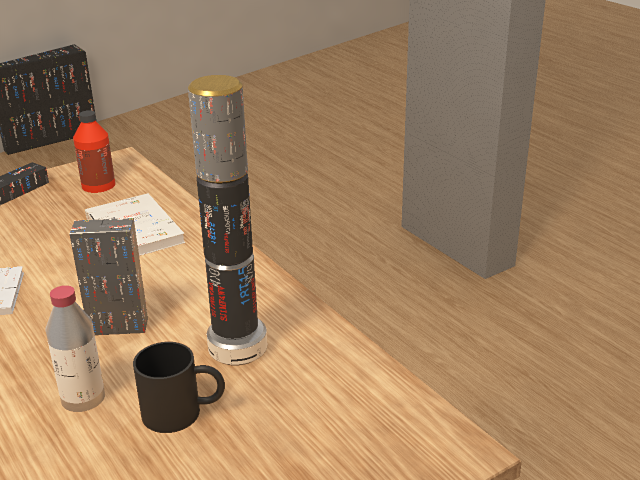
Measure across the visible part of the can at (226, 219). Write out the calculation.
Physical size ~ 6.3 cm
Opposite edges: (201, 221), (250, 218)
Size in pixels = sqrt((250 - 201)**2 + (221 - 218)**2) = 49 px
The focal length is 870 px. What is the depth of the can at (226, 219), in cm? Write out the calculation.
Depth = focal length * physical size / size in pixels = 870 * 6.3 / 49 = 111.9 cm
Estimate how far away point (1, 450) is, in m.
1.079
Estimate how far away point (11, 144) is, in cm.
379.4
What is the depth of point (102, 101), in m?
4.106
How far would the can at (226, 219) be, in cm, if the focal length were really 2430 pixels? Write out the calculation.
Depth = focal length * physical size / size in pixels = 2430 * 6.3 / 49 = 312.4 cm
